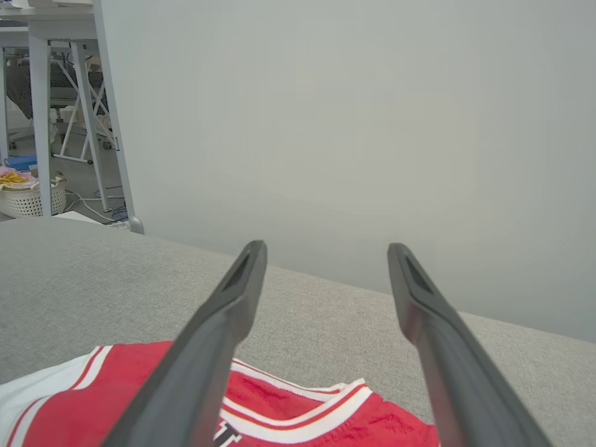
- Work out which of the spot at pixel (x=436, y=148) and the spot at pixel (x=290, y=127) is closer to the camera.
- The spot at pixel (x=436, y=148)
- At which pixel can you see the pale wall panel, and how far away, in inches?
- (x=385, y=123), 20.6 inches
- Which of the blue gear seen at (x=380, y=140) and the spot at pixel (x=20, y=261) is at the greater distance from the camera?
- This photo doesn't show any blue gear.
